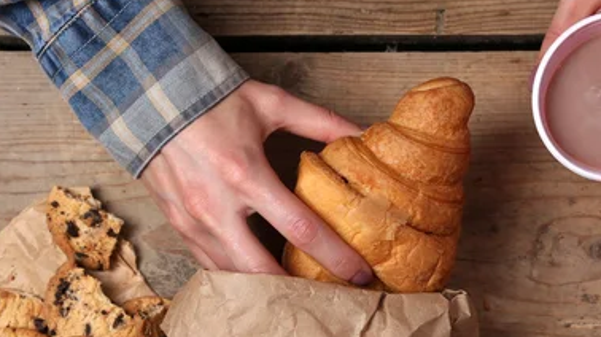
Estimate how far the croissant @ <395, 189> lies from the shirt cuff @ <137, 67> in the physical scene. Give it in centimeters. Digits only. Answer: 16.2
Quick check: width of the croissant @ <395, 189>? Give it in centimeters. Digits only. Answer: 9.1
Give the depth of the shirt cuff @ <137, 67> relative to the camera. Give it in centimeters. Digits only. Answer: 74.9
